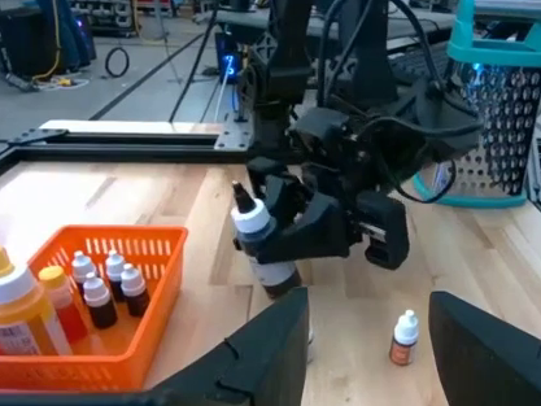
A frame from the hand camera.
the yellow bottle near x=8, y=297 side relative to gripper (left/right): left
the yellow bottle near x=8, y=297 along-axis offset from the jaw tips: 12.4 centimeters
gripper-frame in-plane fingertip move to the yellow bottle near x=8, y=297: left by 20.5 centimeters, down by 6.5 centimeters
